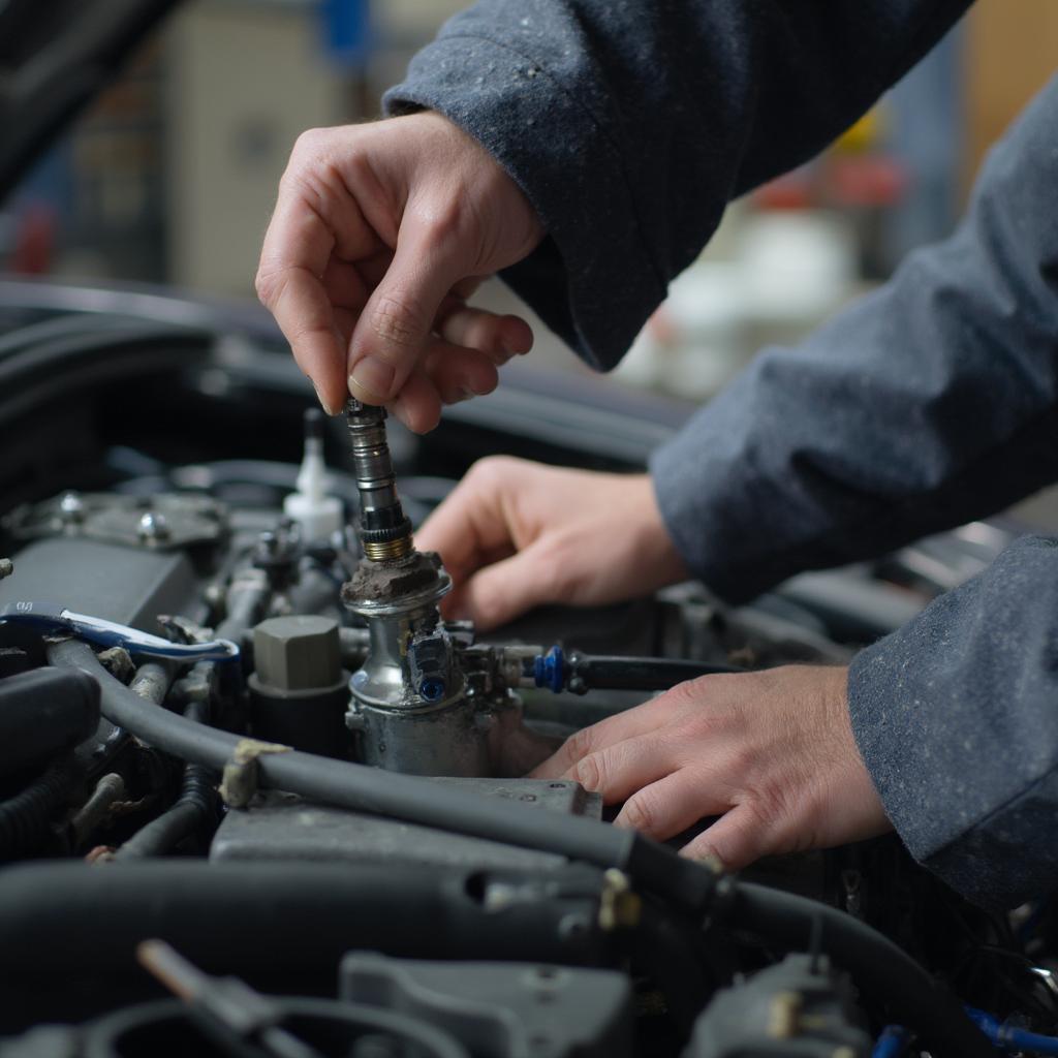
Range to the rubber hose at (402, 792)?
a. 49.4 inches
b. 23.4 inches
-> b.
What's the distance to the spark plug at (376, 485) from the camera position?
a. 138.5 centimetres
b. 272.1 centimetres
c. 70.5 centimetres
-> c.
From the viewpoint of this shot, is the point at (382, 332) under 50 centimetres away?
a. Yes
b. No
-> b.
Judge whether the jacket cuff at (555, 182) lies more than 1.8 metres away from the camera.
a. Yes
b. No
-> b.
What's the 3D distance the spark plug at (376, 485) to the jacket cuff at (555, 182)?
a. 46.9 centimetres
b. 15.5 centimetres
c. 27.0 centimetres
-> b.
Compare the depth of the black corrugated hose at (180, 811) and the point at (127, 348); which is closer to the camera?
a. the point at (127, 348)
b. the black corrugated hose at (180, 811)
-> b.
